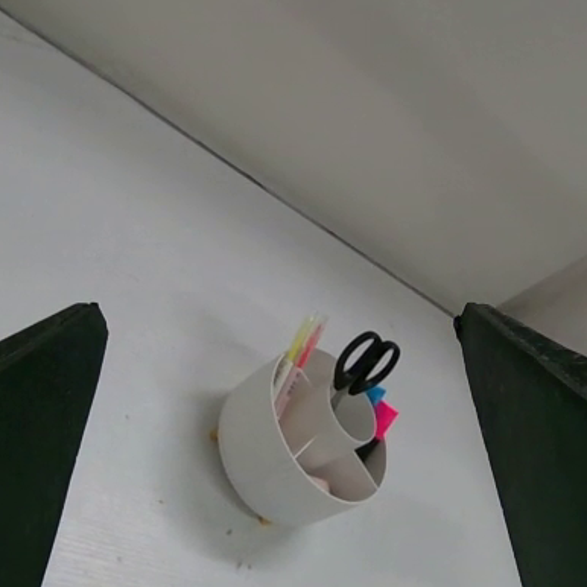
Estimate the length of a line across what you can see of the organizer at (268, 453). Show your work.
Actual size ≈ 14.0 cm
Edge pixels: (224, 467), (373, 411)
Size in the image = √((373 − 224)² + (467 − 411)²) = 159 px
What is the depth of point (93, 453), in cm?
45.2
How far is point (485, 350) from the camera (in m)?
0.13
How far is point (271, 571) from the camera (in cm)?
50.8
